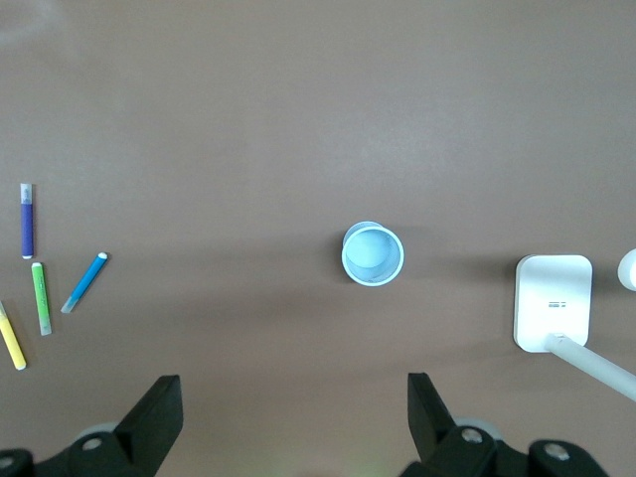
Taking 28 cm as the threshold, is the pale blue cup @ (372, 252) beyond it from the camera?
Yes
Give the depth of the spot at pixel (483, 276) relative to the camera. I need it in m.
The spot at pixel (483, 276) sits about 0.652 m away.
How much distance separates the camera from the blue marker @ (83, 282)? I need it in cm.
It's about 68.0 cm away.
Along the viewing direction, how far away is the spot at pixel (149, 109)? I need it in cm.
Looks like 64.5 cm.
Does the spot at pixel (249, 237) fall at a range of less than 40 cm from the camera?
No
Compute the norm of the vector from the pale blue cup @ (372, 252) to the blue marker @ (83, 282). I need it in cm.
The distance is about 51.2 cm.
